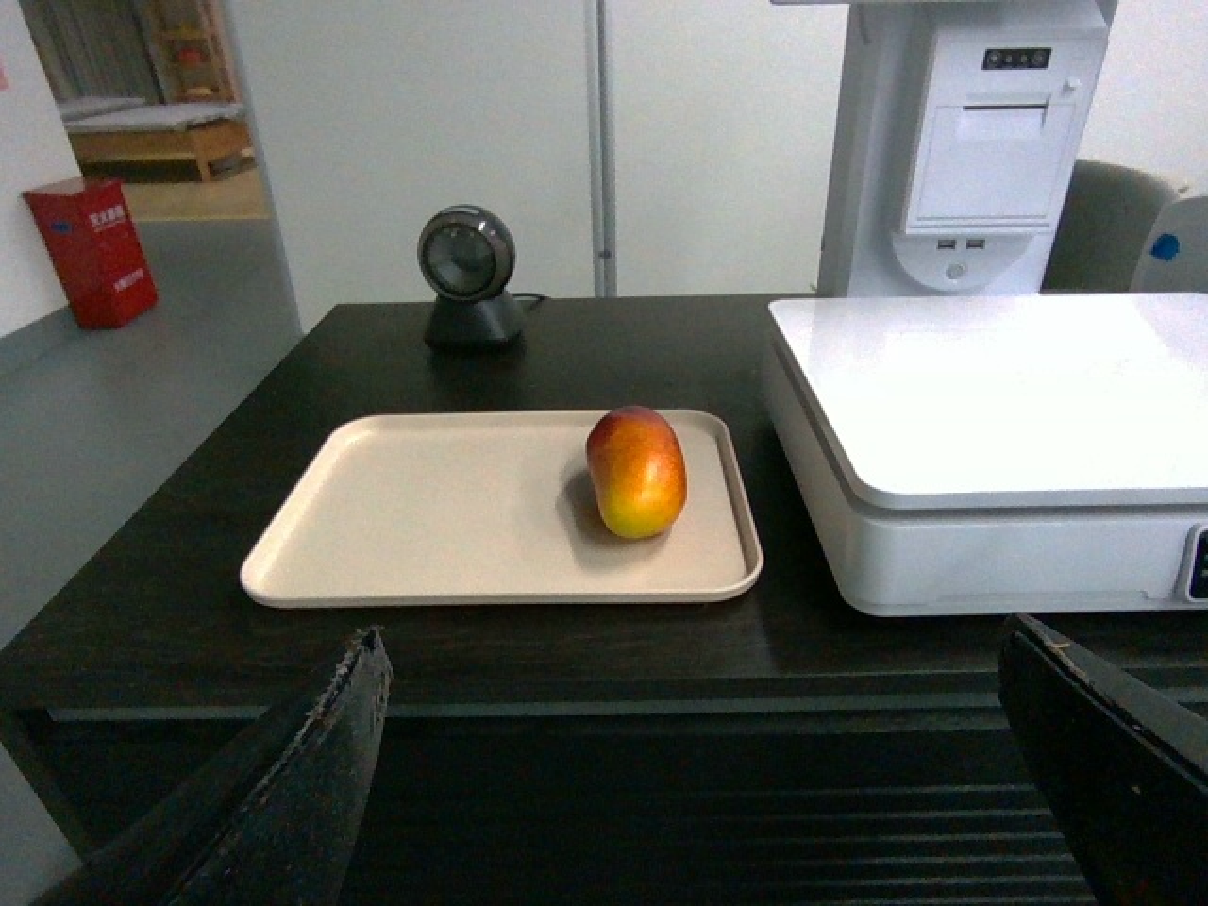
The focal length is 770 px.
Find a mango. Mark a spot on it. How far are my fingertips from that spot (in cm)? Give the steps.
Where the fingertips would meet: at (687, 642), depth ≈ 10.0 cm
Mango: at (635, 457), depth ≈ 45.6 cm
Forward = object depth − fingertip depth = 45.6 − 10.0 = 35.6 cm
Right of the fingertips ≈ -0.1 cm
Down from the fingertips ≈ -3.0 cm
Straight-line distance = √(forward² + right² + down²) = √(35.6² + (-0.1)² + (-3.0)²) = 35.7 cm
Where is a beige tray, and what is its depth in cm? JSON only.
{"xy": [412, 508], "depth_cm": 50.9}
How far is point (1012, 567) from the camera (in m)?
0.371
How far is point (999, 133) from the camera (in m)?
0.566
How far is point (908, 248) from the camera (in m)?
0.630
